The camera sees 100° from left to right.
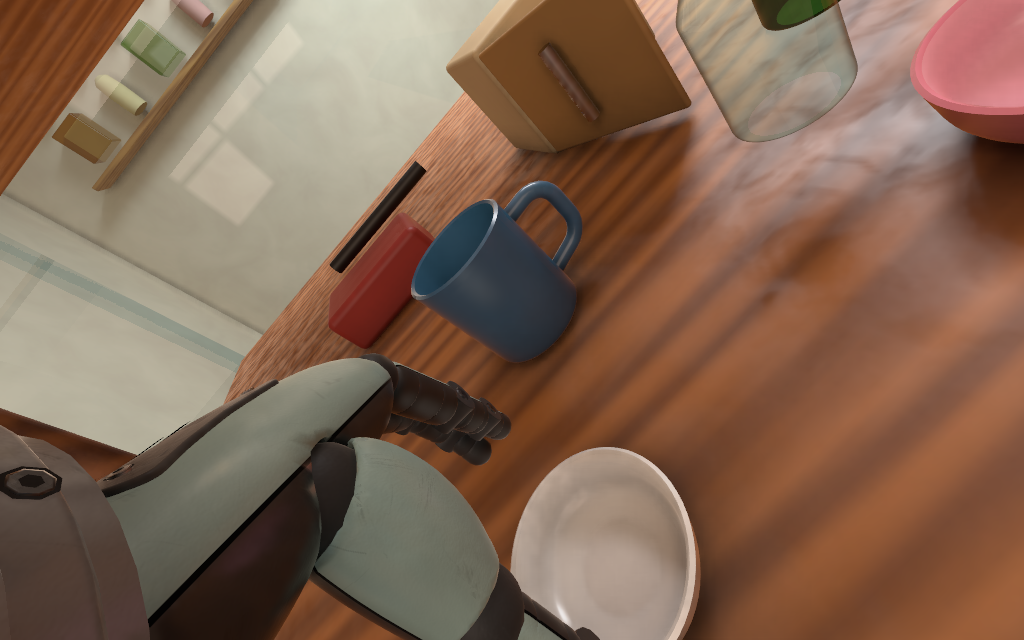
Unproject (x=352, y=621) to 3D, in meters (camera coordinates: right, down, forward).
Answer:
(-0.101, 0.191, 0.274)

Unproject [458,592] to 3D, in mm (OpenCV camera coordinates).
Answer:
(-9, 46, 74)

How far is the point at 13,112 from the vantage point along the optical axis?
73.6 centimetres

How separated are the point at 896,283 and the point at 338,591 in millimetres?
207

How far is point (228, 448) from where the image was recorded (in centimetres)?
6.2

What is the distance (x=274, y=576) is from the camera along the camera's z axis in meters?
0.06

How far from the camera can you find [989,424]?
127mm

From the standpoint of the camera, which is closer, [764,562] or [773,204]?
[764,562]

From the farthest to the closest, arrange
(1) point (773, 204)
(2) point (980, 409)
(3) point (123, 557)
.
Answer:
(1) point (773, 204) > (2) point (980, 409) > (3) point (123, 557)

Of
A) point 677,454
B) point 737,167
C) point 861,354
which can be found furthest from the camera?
point 737,167

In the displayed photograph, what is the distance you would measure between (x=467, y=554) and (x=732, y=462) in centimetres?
13.4

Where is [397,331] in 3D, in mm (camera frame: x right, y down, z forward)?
(-134, 13, 507)

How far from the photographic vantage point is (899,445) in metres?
0.14

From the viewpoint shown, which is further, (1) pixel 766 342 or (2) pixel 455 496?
(1) pixel 766 342

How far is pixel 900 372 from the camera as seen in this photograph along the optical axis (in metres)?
0.15

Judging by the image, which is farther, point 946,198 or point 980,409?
point 946,198

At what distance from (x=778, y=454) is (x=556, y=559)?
0.10 m

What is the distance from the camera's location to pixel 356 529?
0.07 meters

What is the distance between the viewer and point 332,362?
0.10 m

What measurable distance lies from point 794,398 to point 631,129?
0.29 meters

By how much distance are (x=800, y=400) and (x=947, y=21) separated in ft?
0.54

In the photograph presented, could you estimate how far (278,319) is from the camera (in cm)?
120.1

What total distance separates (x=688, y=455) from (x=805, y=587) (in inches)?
2.28
